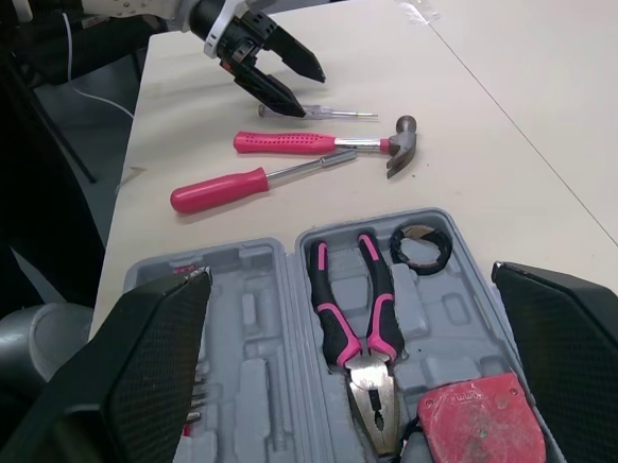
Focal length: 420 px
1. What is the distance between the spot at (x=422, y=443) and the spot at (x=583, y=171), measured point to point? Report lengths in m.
They're about 0.277 m apart.
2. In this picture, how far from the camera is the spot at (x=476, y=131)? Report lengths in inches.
Somewhere near 16.2 in.
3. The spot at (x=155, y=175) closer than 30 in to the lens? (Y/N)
Y
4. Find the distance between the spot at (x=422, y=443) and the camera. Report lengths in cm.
Around 22.2 cm.
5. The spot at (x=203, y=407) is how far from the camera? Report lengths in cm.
Estimated at 24.4 cm.
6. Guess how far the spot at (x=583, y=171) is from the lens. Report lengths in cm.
Roughly 35.8 cm.
